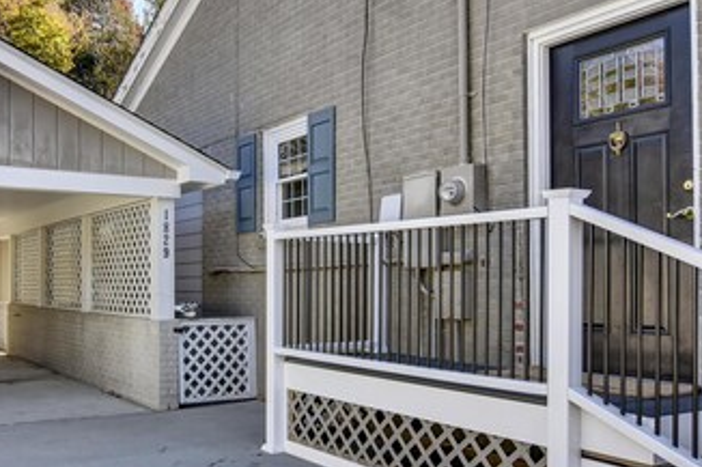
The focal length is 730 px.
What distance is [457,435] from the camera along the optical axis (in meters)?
4.48

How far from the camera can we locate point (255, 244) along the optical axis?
27.0 feet

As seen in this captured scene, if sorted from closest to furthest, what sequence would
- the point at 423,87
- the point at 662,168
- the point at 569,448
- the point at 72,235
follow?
the point at 569,448
the point at 662,168
the point at 423,87
the point at 72,235

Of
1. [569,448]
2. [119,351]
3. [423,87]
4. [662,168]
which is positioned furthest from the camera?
[119,351]

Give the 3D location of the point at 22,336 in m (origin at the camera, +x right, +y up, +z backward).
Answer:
(-5.30, -1.66, -10.98)

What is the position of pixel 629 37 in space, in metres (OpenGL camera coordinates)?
(1.72, 1.23, -5.10)

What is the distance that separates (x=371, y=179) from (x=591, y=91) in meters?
2.08

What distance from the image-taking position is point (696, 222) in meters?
4.55

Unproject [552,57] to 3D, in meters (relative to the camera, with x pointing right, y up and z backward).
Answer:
(1.37, 1.23, -5.56)

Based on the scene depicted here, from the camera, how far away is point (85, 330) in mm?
8713

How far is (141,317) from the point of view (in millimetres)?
7391

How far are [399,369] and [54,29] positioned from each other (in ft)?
58.7

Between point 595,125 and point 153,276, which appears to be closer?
point 595,125

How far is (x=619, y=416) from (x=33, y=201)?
7.49 meters

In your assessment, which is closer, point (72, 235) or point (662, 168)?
point (662, 168)

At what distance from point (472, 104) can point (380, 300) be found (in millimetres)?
1674

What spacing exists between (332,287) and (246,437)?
5.06 feet

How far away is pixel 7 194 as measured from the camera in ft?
25.8

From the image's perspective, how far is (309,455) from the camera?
527cm

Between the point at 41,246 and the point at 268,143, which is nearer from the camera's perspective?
the point at 268,143

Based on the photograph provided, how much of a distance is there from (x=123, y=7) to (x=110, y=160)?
17.0m

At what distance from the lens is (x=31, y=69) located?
6164mm

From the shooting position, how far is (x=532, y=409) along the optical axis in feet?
12.7
